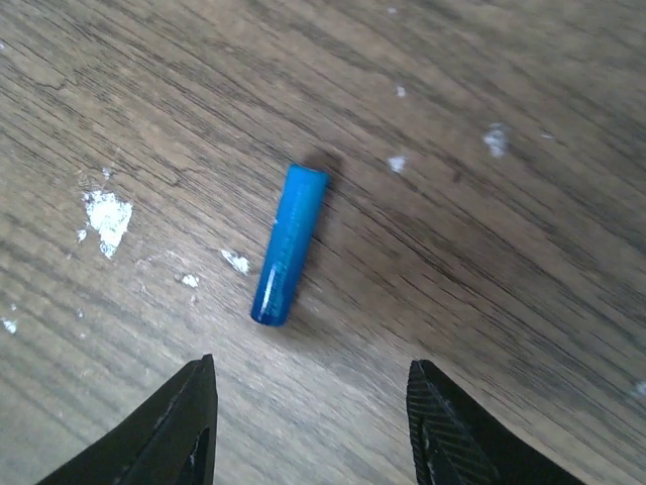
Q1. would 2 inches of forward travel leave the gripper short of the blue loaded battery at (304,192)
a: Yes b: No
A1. b

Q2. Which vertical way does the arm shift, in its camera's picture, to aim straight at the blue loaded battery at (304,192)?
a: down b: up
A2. b

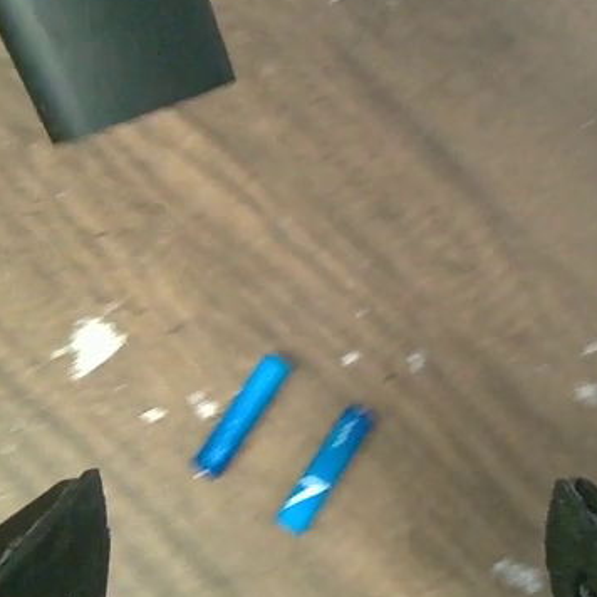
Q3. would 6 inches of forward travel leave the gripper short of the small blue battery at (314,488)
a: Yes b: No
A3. b

